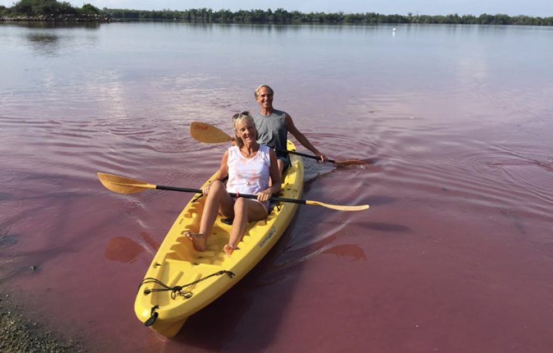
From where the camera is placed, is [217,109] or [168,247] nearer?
[168,247]

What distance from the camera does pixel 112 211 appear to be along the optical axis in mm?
5496

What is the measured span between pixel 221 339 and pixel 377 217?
2923 millimetres

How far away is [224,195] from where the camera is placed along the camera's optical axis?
425 centimetres

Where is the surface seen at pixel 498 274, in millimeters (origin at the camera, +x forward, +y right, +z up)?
(4355, 2361, -1043)

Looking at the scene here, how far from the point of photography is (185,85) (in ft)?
47.6

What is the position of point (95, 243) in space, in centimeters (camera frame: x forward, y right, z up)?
(475, -211, -78)

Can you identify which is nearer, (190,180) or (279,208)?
(279,208)

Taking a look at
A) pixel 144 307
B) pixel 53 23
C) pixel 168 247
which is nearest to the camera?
pixel 144 307

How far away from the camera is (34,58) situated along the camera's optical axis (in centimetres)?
2028

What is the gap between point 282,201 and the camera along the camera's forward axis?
4844mm

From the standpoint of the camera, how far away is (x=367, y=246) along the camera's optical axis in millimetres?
4891

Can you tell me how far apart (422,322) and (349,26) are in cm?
7772

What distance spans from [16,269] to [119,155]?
11.7 ft

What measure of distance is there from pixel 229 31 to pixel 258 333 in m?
52.8

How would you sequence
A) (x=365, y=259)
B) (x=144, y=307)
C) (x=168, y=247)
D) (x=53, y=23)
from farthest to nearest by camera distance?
(x=53, y=23) > (x=365, y=259) > (x=168, y=247) > (x=144, y=307)

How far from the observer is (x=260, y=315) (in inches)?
147

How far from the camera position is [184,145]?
8070mm

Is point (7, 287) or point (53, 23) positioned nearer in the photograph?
point (7, 287)

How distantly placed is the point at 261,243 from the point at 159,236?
4.98ft

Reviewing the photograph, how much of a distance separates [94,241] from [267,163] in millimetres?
2247

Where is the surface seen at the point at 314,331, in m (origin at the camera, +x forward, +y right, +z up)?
(3.58, 0.33, -1.35)

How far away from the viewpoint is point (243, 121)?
14.0ft
